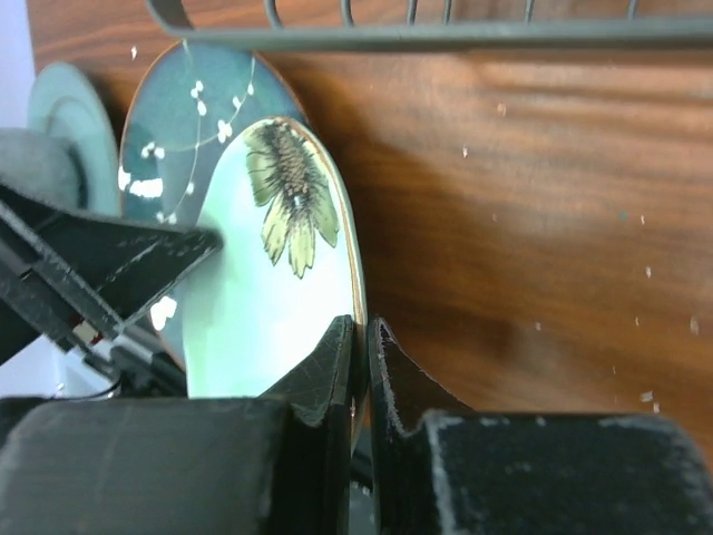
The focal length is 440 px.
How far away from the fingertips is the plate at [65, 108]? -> 416 mm in a straight line.
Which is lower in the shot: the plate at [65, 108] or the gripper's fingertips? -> The gripper's fingertips are lower in the shot.
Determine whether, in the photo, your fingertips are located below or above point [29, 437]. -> In the photo, the fingertips are above point [29, 437].
